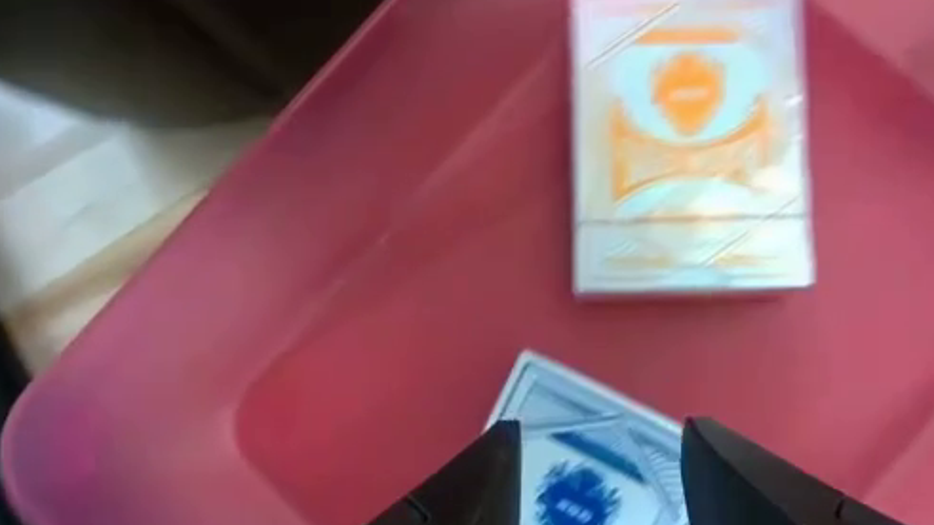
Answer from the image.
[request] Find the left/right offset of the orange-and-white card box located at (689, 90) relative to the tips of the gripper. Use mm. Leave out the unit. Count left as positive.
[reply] -29
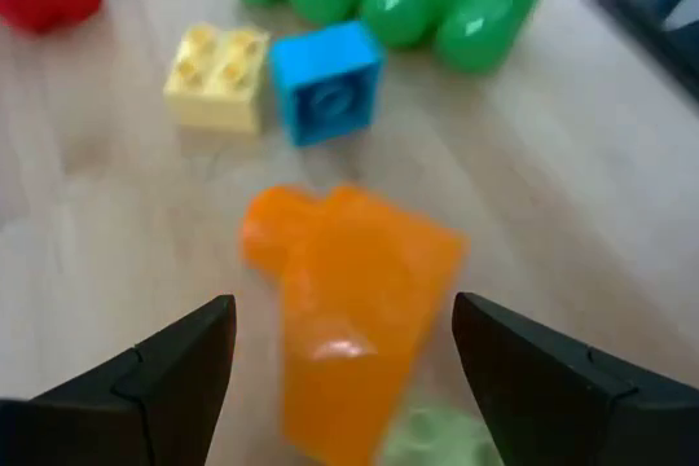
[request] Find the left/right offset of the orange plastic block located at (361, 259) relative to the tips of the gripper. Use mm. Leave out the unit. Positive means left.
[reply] -3
